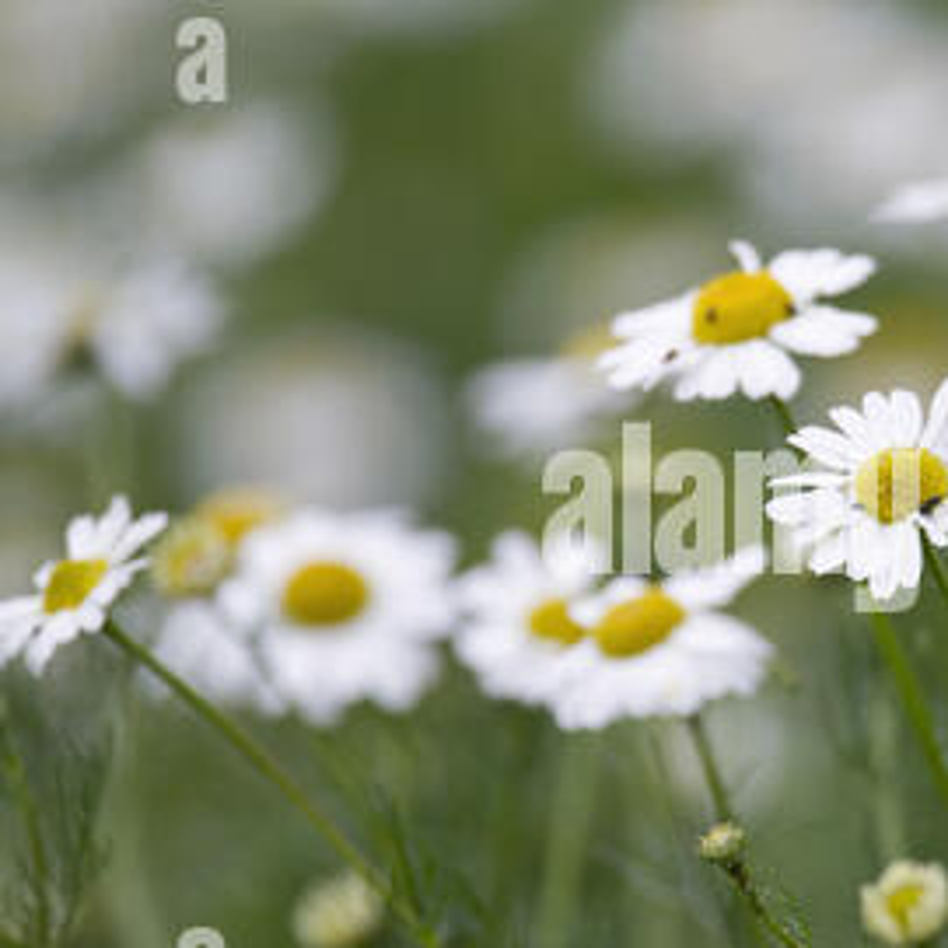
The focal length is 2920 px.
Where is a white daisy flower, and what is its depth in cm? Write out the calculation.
Pixel: (743, 327)
Endpoints: (603, 369), (872, 271)
Size in pixels = √((872 − 603)² + (369 − 271)²) = 286 px
True size ≈ 3.1 cm
Depth = focal length × true size ÷ size in pixels = 2920 × 3.1 ÷ 286 = 31.7 cm
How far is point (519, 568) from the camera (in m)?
0.383
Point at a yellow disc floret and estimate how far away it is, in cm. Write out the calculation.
Pixel: (739, 309)
Endpoints: (694, 323), (788, 292)
Size in pixels = √((788 − 694)² + (323 − 292)²) = 99 px
True size ≈ 1.1 cm
Depth = focal length × true size ÷ size in pixels = 2920 × 1.1 ÷ 99 = 32.4 cm
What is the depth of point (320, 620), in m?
0.405
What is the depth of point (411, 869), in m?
0.340
